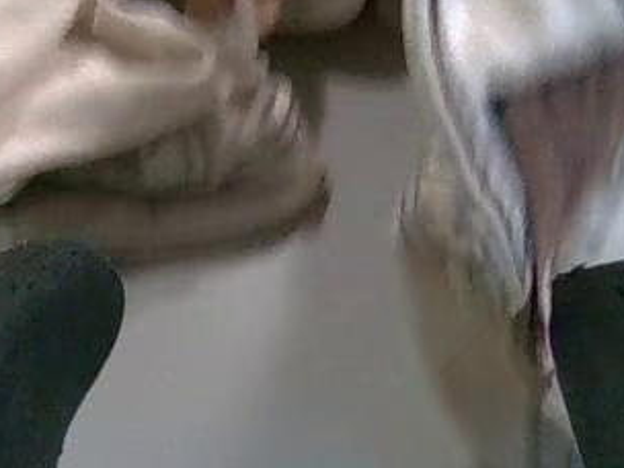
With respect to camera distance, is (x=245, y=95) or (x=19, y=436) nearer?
(x=19, y=436)

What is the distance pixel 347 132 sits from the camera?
315 millimetres

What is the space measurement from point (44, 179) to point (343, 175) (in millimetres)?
103

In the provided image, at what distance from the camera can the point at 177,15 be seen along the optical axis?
0.265 m

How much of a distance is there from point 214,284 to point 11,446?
7.07 inches

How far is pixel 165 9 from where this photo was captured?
26.4 cm

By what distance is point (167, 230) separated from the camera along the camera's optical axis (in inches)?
10.33

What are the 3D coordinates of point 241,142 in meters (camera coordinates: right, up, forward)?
(-0.024, 0.030, 0.272)

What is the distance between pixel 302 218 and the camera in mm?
278

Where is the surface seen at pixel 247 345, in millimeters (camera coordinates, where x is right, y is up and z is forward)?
(-19, -32, 234)

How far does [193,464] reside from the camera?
202 mm

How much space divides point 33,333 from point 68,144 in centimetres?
17.5

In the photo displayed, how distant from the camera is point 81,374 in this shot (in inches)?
3.74

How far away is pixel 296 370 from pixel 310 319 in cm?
2.1

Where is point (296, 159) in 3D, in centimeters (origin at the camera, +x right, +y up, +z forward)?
(-0.6, 2.6, 28.8)

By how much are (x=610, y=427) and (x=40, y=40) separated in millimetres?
206

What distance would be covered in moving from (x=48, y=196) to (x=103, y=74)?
0.141ft

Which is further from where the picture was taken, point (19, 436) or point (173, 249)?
point (173, 249)

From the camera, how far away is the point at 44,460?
0.081 meters

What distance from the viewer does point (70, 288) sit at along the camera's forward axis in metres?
0.090
